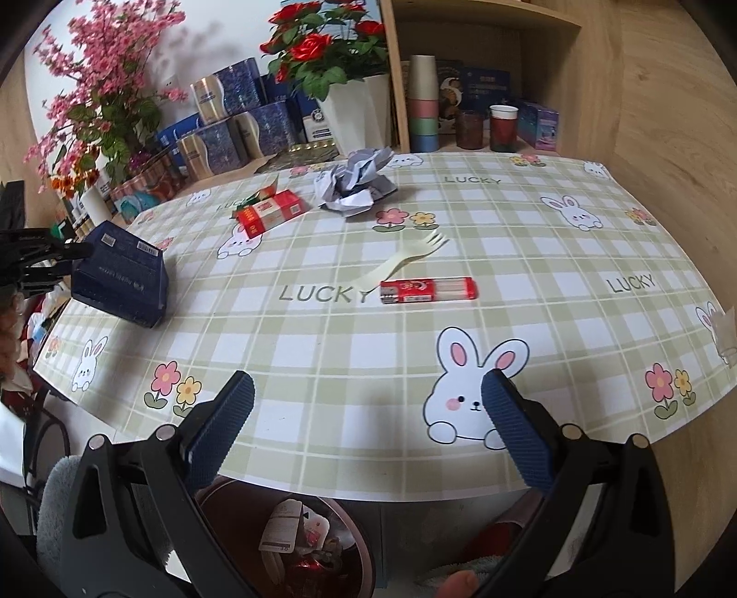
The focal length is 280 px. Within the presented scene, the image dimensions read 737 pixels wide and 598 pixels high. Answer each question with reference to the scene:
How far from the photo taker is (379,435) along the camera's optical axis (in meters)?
0.17

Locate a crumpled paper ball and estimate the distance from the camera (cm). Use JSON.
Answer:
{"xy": [357, 186], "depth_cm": 33.3}

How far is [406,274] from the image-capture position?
0.27 m

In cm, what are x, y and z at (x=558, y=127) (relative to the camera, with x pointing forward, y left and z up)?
(50.7, -48.3, 42.6)

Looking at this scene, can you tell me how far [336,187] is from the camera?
1.088ft

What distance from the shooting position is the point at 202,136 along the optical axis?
652mm

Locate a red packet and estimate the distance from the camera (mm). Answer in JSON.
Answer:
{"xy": [270, 213], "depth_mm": 358}

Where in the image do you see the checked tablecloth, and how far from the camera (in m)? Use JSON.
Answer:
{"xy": [530, 258], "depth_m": 0.266}

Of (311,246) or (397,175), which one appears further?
(397,175)

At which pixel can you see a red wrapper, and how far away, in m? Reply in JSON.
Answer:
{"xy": [426, 291], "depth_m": 0.240}

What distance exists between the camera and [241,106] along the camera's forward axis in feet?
2.06

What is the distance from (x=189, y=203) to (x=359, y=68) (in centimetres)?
47.5

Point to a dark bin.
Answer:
(295,543)

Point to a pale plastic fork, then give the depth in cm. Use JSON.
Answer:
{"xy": [400, 258], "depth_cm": 28.2}

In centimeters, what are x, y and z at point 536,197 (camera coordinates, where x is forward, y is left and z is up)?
(35.2, -24.9, 14.5)

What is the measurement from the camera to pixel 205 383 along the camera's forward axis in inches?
8.36

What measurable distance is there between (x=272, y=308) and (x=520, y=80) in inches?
37.00

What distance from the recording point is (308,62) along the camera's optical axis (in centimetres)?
40.5

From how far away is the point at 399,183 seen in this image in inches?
16.38

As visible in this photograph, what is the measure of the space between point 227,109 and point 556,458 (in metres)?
0.95

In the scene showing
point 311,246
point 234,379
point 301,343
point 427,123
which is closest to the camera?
point 234,379

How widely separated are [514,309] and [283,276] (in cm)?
23.2

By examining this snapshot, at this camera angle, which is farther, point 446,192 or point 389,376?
point 446,192
